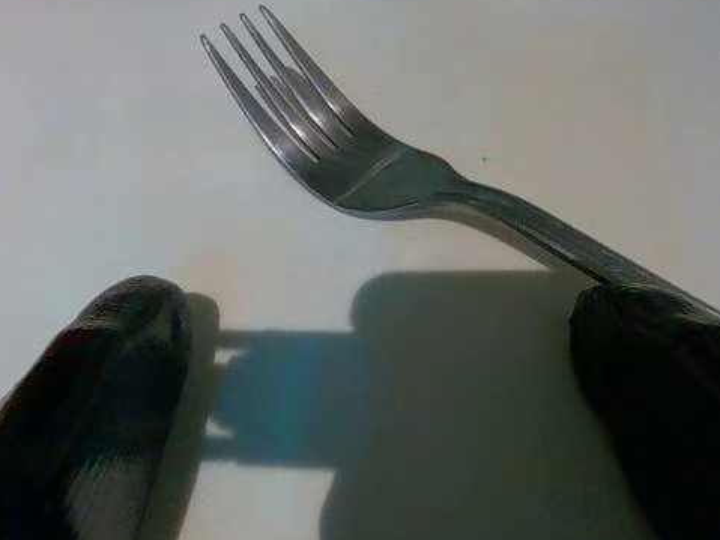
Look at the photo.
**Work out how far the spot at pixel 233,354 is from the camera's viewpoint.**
10.7 centimeters.

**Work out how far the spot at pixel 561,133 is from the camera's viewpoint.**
14.2 centimeters.

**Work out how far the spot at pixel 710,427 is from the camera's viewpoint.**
7.0 centimeters.

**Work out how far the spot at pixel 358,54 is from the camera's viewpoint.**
17.0 centimeters.

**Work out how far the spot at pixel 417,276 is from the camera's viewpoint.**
11.6 centimeters.

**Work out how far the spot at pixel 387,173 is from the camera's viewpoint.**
13.2 centimeters.

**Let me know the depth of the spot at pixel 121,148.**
14.6 centimeters.

